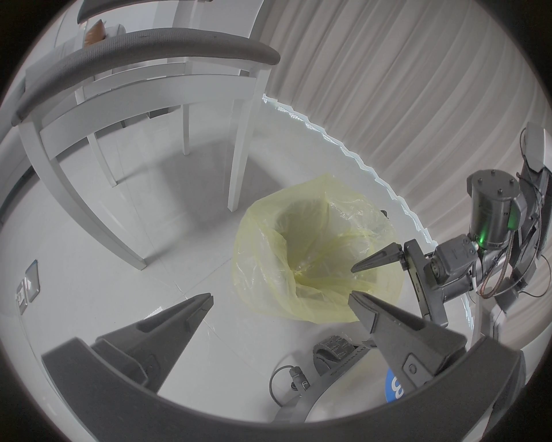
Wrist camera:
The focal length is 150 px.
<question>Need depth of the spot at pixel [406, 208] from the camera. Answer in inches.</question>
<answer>Approximately 42.0in.</answer>
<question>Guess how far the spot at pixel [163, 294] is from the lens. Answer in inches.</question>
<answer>11.8in, roughly.</answer>
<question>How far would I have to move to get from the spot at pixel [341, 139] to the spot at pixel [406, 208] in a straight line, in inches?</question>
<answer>Best guess: 34.2in.</answer>
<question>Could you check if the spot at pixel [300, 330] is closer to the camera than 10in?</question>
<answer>no</answer>
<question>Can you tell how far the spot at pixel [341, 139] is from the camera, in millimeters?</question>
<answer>I'd say 1219mm.</answer>
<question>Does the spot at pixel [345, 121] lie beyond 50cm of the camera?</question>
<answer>yes</answer>
